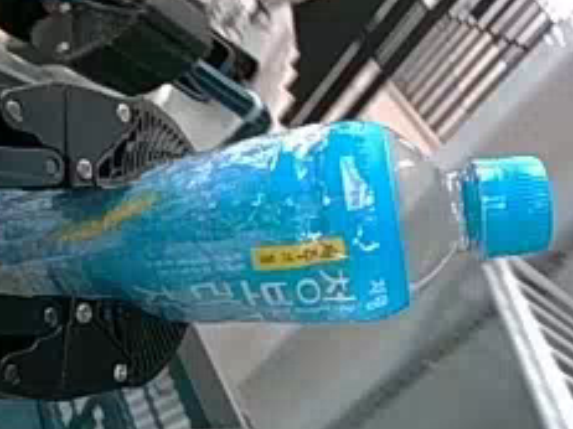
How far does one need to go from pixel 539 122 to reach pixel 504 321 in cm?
10.8

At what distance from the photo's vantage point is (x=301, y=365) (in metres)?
0.379

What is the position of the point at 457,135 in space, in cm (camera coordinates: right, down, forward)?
(9.7, -4.5, 29.8)

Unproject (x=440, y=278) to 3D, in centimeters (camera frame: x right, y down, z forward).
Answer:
(9.8, 4.1, 33.2)

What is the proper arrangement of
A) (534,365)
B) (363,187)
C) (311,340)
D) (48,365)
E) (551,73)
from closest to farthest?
(363,187), (48,365), (534,365), (551,73), (311,340)

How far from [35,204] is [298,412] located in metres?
0.291

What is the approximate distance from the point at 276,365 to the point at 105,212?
0.254m

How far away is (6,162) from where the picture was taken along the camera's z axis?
5.04 inches

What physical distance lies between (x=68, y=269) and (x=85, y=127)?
0.142ft

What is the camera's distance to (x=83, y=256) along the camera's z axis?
0.526 ft

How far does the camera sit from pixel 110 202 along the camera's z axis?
155 mm

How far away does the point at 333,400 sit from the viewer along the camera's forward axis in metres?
0.396

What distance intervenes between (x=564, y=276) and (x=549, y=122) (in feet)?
0.353

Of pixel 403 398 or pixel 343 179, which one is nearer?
pixel 343 179

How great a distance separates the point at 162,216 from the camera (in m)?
0.144

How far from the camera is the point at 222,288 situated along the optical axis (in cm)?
13.9

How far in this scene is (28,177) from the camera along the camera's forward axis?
0.439ft

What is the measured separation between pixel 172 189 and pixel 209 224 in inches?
0.67

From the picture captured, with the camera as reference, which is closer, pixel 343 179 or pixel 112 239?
pixel 343 179

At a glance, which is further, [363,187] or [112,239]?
[112,239]

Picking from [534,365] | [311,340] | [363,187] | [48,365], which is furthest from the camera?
[311,340]

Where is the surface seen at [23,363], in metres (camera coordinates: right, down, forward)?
(-0.061, 0.035, 0.133)

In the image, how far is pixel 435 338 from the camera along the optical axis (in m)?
0.357
